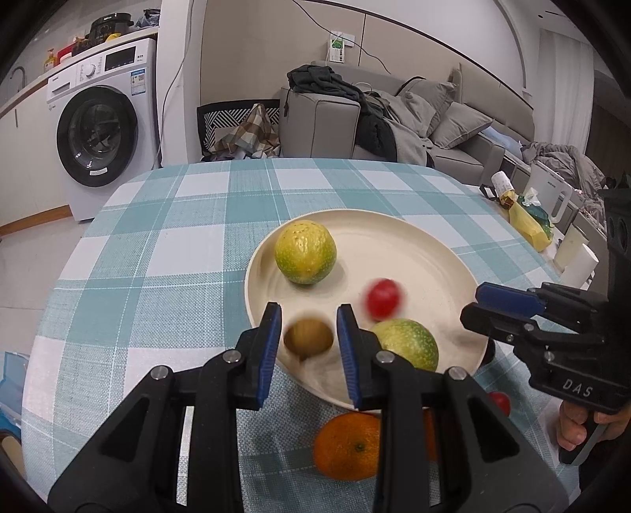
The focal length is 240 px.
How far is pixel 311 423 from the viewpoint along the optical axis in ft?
0.379

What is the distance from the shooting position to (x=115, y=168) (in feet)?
2.533

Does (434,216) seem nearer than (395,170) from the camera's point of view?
Yes

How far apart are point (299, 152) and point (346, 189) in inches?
30.28

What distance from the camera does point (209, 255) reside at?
0.702ft

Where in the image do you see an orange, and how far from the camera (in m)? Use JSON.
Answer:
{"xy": [347, 446], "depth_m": 0.081}

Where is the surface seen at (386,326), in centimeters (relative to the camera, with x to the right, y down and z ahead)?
(4.1, 4.2, 12.0)

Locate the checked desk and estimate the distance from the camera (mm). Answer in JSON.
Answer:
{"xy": [158, 253], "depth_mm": 207}

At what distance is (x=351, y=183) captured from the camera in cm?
36.7

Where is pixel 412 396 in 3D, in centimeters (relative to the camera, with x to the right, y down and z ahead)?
(3.1, 4.5, 5.8)

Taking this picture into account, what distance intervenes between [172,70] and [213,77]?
568 millimetres

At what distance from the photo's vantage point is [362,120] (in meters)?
0.873

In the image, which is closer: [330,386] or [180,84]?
[330,386]

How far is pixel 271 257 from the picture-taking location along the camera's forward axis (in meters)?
0.194

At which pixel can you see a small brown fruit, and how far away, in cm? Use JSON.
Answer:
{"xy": [308, 338], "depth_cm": 13.3}

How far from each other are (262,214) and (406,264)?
167 millimetres

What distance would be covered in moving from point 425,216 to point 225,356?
321 mm

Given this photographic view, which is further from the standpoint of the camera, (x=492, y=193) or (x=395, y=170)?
(x=492, y=193)

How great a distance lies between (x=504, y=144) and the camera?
1.305 m

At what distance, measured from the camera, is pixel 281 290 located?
185 millimetres
